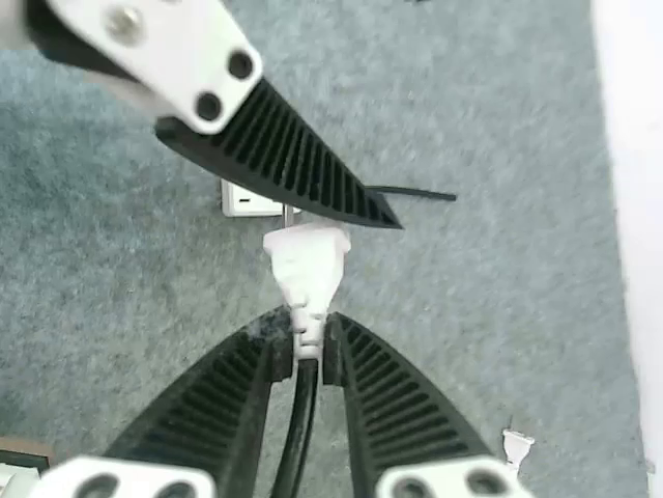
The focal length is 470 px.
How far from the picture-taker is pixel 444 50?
37.4 cm

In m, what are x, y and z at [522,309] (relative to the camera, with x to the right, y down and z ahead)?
(0.157, 0.052, 0.407)

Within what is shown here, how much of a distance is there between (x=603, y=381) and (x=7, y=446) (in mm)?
475

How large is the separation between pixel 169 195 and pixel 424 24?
0.770 ft

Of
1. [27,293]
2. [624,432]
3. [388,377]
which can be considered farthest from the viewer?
[624,432]

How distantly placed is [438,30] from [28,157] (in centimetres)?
30.0

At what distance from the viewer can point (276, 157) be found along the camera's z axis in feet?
0.377

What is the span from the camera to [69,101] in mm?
266

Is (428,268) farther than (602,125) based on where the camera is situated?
No

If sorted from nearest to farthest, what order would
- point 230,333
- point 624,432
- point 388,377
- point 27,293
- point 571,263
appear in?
point 388,377 < point 27,293 < point 230,333 < point 571,263 < point 624,432

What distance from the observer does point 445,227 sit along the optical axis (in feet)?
1.229

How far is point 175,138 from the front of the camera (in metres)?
0.099

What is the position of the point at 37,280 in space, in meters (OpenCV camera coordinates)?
(-0.169, 0.017, 0.260)

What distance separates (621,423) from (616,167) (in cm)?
25.0

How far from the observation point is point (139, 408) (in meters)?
0.281

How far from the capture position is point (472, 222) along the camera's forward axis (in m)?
0.385

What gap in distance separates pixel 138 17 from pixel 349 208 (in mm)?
68

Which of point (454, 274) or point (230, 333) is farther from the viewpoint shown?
point (454, 274)

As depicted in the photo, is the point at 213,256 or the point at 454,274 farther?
the point at 454,274

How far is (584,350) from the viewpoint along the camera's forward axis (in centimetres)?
43.9

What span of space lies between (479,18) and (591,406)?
36.3 cm

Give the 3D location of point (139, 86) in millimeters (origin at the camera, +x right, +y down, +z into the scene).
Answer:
(-40, -32, 92)

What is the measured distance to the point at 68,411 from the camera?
26.6 centimetres
